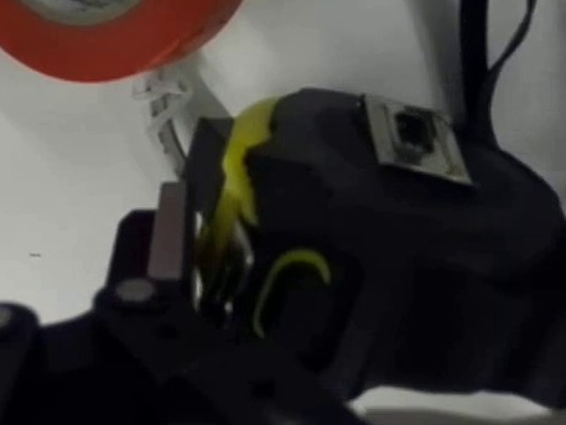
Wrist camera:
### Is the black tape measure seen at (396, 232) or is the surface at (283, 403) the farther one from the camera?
Farther: the black tape measure seen at (396, 232)

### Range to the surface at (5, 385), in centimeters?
I'd say 10.0 cm.

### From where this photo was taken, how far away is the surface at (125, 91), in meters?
Maybe 0.199 m.

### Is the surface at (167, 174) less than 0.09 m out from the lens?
No

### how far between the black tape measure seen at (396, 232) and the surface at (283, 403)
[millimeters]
Close to 59 mm.

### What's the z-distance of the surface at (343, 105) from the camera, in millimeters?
It's 174 mm away.

